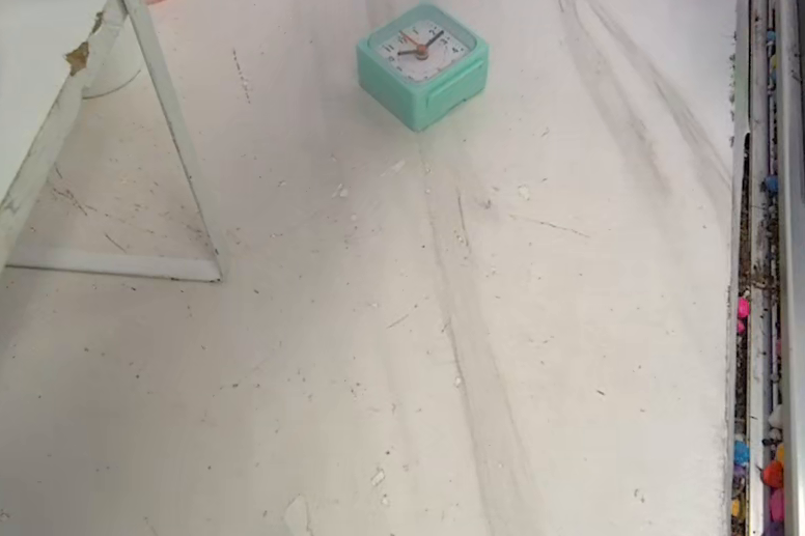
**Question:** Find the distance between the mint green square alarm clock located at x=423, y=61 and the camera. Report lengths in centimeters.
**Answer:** 42.1

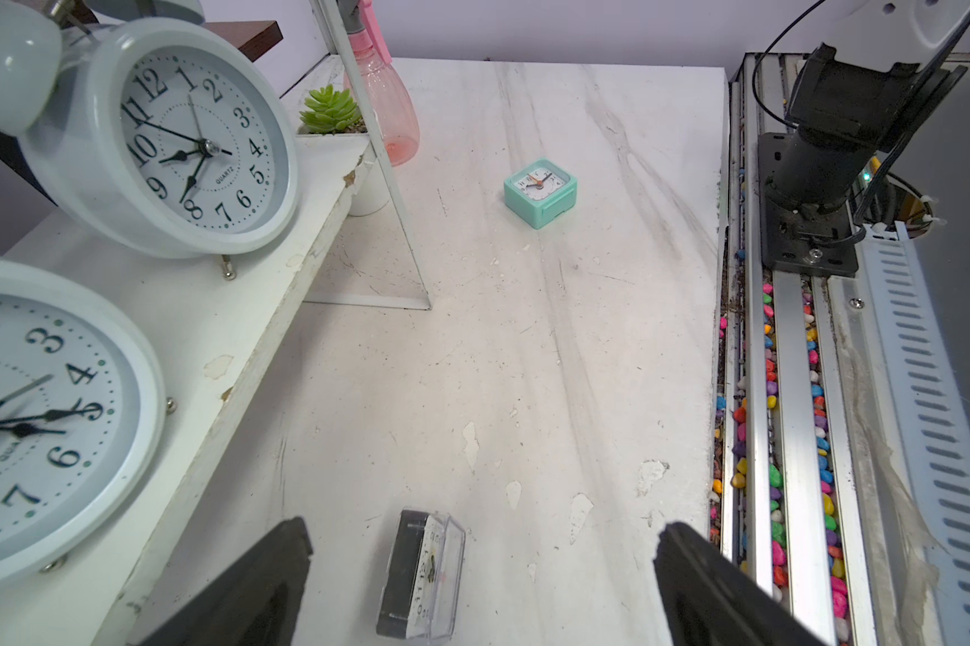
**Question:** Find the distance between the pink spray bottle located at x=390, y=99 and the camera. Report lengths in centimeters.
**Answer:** 47.1

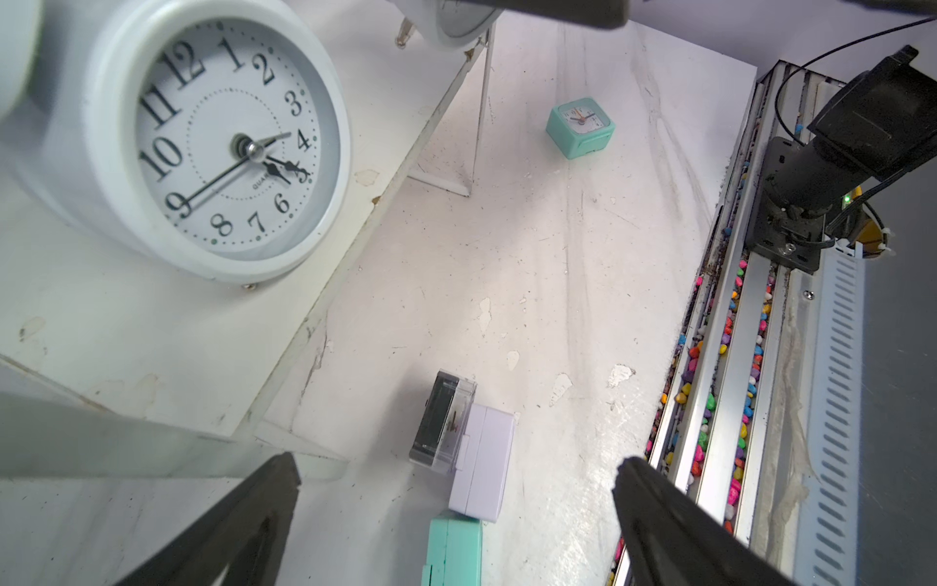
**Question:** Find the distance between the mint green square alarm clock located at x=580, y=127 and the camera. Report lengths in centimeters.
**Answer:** 40.5

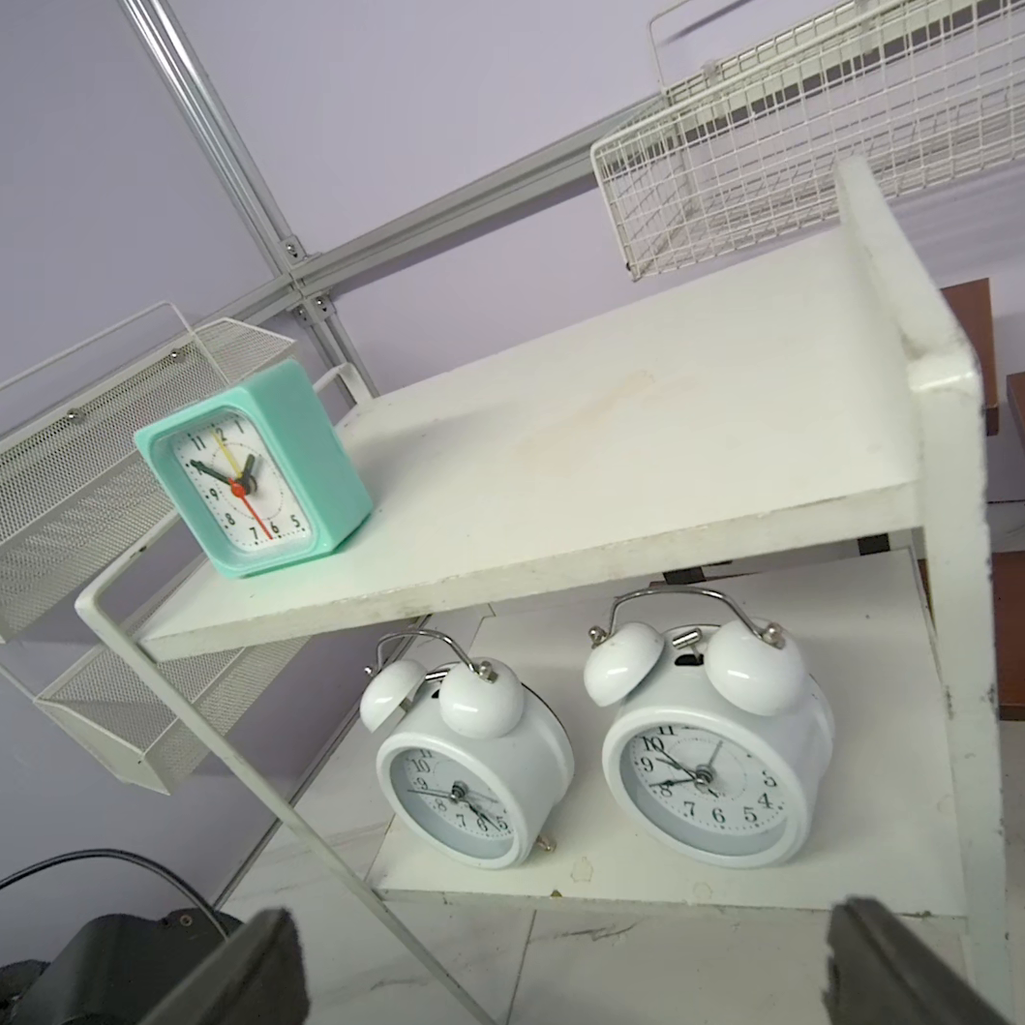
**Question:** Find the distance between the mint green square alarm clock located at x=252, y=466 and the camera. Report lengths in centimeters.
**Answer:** 22.9

